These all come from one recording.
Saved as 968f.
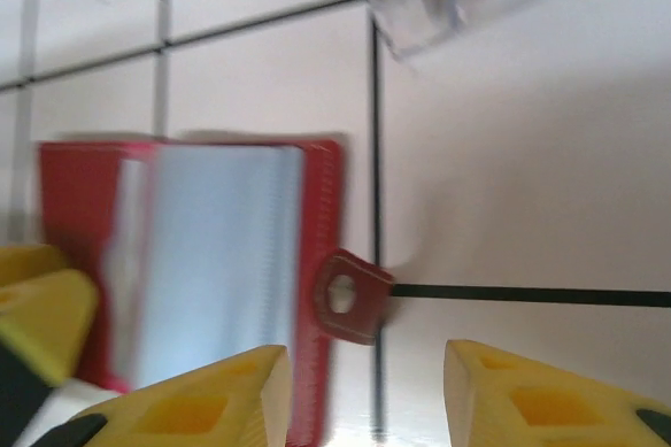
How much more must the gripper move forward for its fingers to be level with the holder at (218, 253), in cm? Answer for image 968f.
~7.1cm
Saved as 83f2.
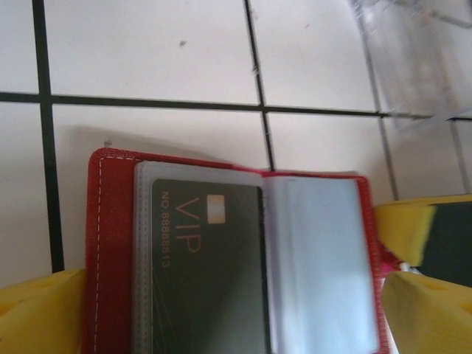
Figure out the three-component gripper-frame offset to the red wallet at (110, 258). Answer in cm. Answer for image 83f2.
left: 4.2cm, up: 0.6cm, forward: 0.5cm
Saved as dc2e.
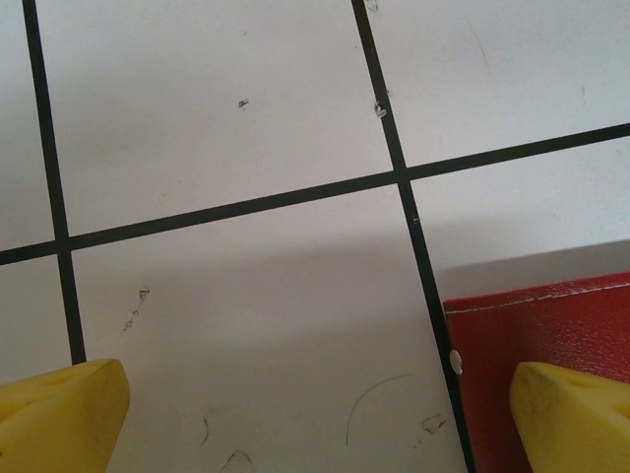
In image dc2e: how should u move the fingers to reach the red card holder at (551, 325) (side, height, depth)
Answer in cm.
right: 6.0cm, up: 0.8cm, forward: 1.0cm
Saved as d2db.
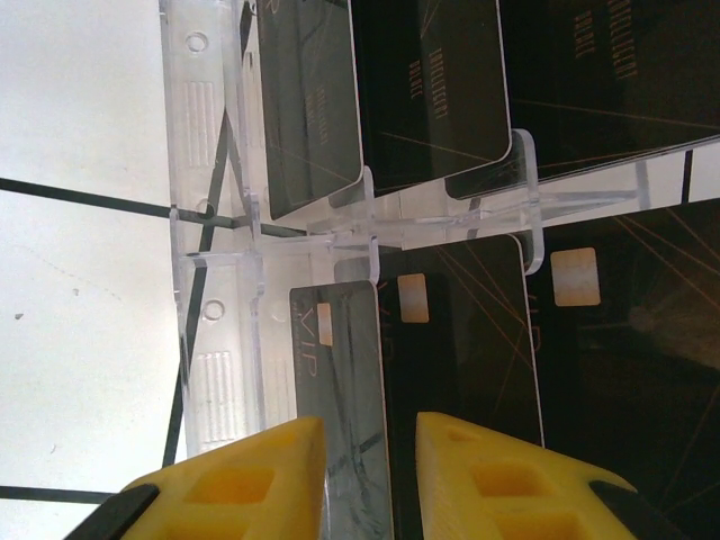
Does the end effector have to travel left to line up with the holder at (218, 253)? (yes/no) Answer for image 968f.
yes
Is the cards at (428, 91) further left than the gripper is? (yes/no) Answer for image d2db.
no
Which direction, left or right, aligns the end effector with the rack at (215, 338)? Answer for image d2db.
left
